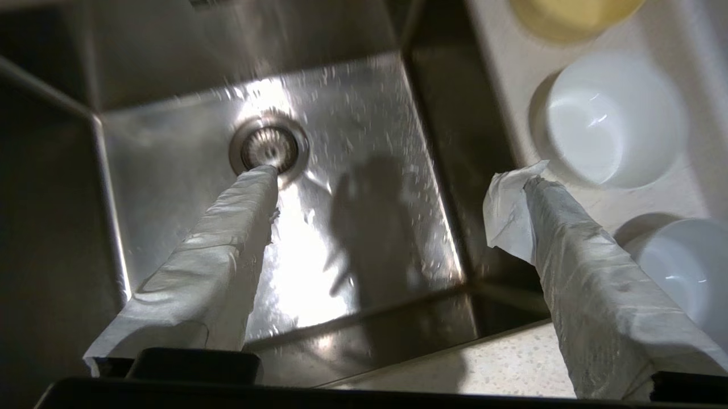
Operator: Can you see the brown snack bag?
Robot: nope
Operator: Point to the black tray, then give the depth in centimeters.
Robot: There isn't a black tray in this view.
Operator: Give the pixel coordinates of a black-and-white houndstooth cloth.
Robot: I can't spot any black-and-white houndstooth cloth.
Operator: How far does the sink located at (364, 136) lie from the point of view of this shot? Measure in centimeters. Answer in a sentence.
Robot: The sink located at (364, 136) lies at roughly 56cm from the camera.
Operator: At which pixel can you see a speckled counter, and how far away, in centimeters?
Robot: (512, 364), 31cm
